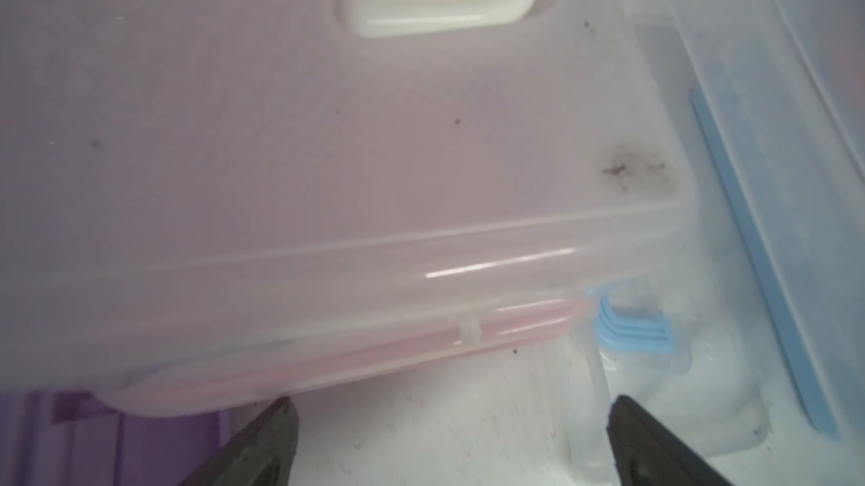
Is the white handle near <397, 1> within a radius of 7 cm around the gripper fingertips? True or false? False
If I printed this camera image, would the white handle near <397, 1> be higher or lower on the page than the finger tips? Higher
